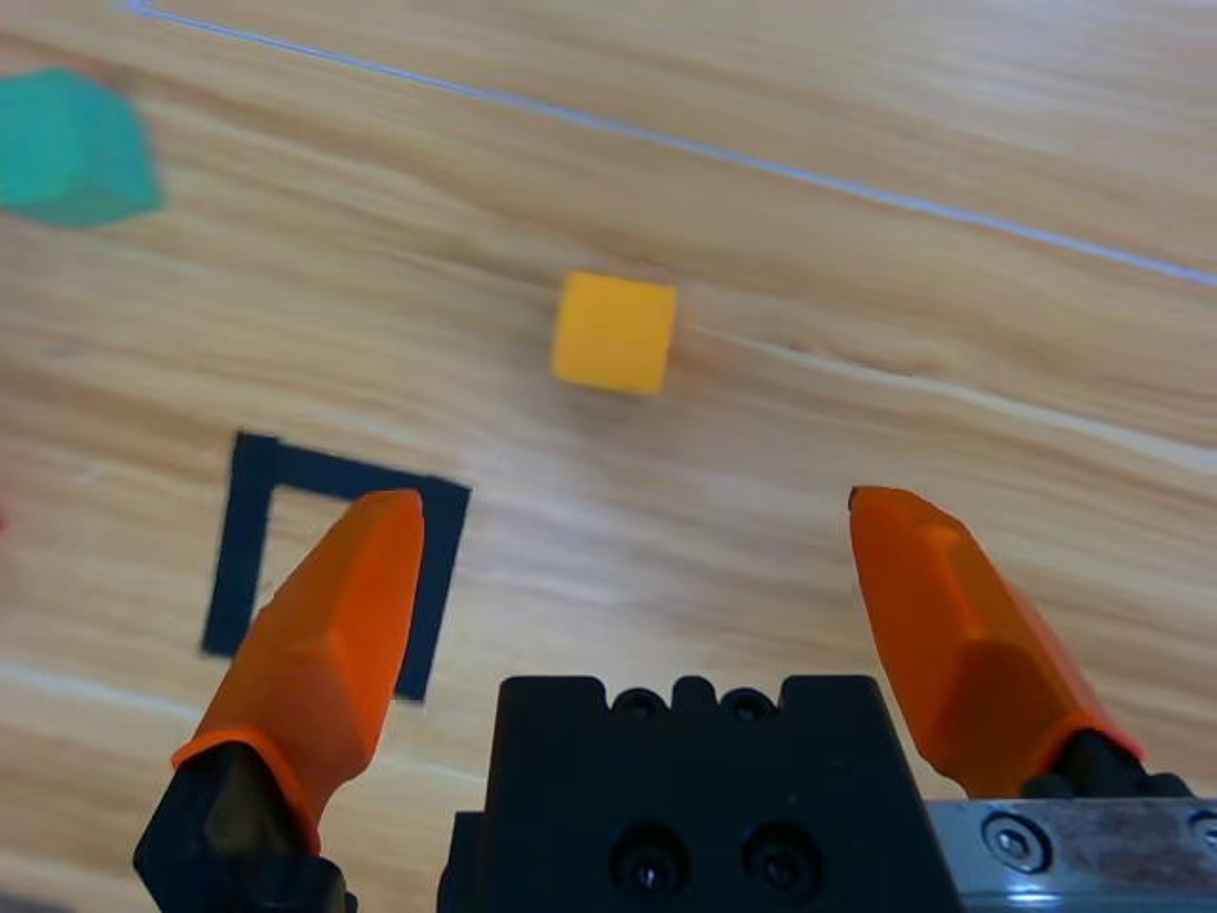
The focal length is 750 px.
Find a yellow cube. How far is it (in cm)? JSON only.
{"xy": [613, 333], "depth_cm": 26.5}
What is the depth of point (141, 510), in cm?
31.9
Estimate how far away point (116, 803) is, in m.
0.341
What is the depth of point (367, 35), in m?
0.288
